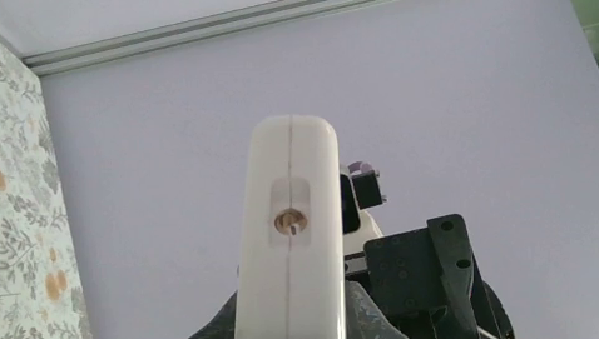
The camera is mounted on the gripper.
From this vantage point, how far off is the surface at (501, 150)? No need to be exact.
around 0.91m
From this vantage point, how far off is the surface at (275, 153)? No need to be exact.
around 0.10m
From this vantage point, how far off is the surface at (46, 233)? No need to be exact.
around 0.75m
From this vantage point, how far off is the surface at (397, 227)? No need to be exact.
around 0.88m
From this vantage point, how far off is the surface at (364, 84)? No need to be exact.
around 0.94m
From this vantage point, how far off is the surface at (13, 136)? No need to be exact.
around 0.73m
Let me know the depth of the surface at (533, 322). No need to be exact.
around 0.83m
